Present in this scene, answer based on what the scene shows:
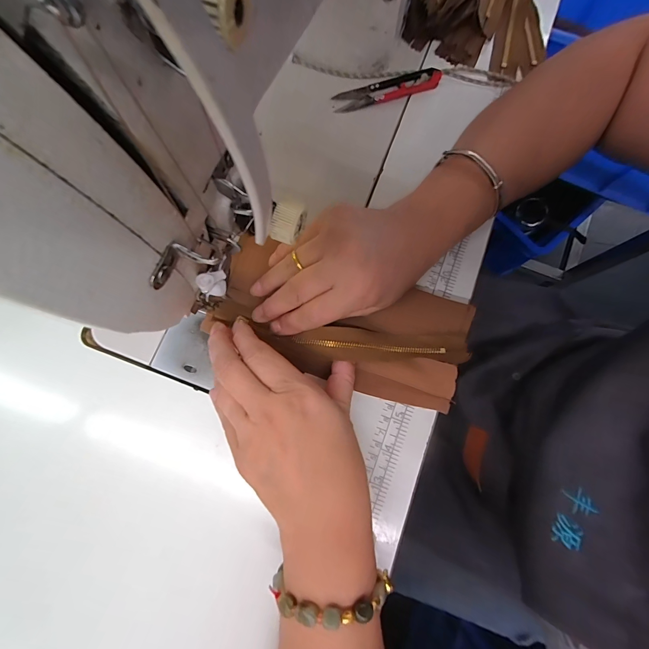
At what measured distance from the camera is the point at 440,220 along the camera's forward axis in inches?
9.31

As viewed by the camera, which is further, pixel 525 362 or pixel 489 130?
pixel 525 362

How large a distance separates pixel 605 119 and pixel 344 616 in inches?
15.12

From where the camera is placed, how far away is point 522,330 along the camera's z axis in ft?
1.408

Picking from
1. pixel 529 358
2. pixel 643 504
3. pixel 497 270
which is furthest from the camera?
pixel 497 270

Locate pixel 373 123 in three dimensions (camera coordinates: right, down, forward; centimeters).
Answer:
(4.7, -19.2, 30.8)

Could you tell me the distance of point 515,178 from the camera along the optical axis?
0.277 m

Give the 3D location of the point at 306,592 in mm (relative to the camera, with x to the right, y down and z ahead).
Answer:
(-10, 153, 184)

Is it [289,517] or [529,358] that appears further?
[529,358]

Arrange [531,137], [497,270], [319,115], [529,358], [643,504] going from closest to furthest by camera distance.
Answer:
[643,504] → [531,137] → [319,115] → [529,358] → [497,270]

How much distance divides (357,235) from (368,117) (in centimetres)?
16.9

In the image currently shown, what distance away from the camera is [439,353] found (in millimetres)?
263

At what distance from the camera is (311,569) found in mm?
186

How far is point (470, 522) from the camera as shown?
32.8cm

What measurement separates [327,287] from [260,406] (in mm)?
91

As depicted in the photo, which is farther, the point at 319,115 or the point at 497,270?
the point at 497,270

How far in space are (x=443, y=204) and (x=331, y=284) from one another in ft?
0.342

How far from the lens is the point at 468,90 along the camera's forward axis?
1.053ft

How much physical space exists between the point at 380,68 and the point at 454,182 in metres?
0.166

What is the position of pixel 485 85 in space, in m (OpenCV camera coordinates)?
(0.159, -0.235, 0.318)

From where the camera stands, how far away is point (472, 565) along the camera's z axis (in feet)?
1.042

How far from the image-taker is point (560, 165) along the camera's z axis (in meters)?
0.267

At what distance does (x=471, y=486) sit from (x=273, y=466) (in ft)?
0.827
